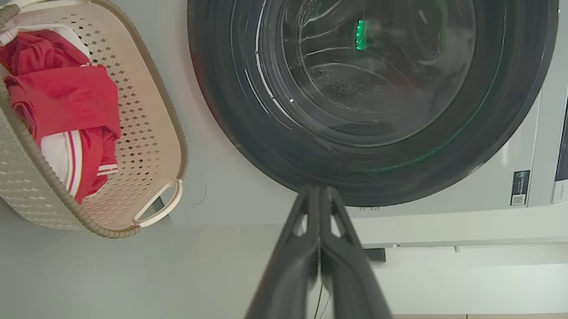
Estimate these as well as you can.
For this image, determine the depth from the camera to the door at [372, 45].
~477 millimeters
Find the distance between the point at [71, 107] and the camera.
~413 millimeters
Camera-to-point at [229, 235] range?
~913 millimeters
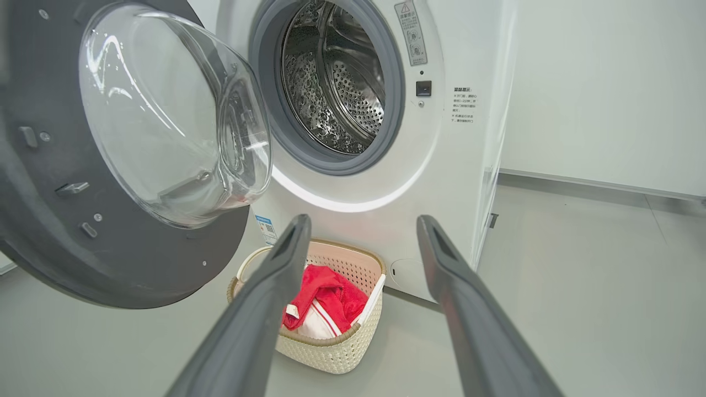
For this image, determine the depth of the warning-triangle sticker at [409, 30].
~353 millimeters
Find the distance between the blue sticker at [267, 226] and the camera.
~744 millimeters
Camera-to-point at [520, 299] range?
~568 millimeters
